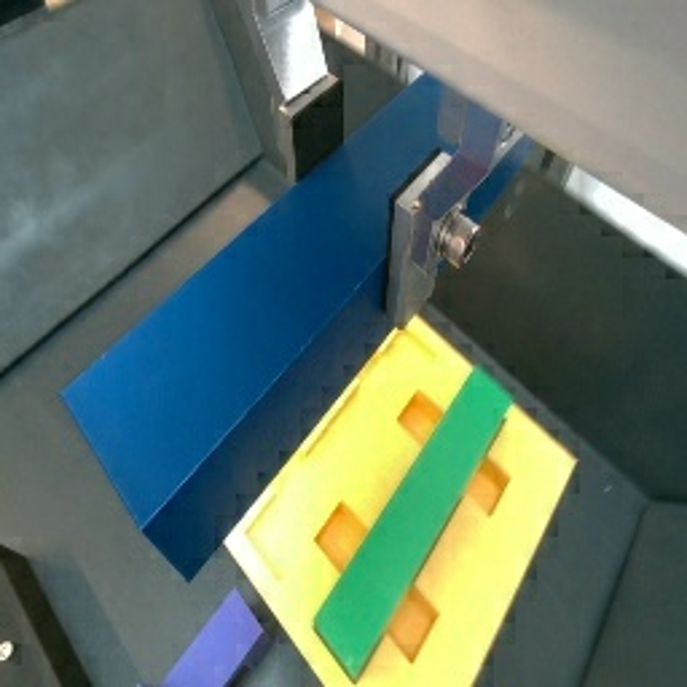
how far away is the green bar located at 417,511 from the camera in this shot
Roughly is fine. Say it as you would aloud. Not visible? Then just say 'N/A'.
thirty centimetres
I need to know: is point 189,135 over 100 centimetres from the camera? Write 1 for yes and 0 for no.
0
